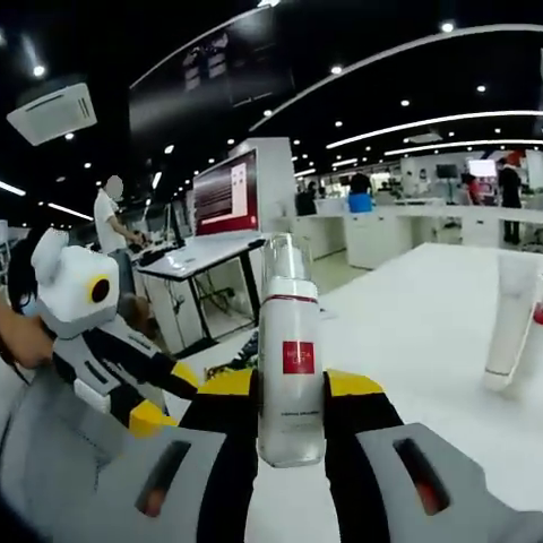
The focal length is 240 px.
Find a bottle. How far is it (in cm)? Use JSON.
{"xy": [292, 441], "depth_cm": 8.2}
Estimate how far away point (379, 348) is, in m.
0.371
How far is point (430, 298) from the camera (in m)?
0.498
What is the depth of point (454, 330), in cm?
35.5
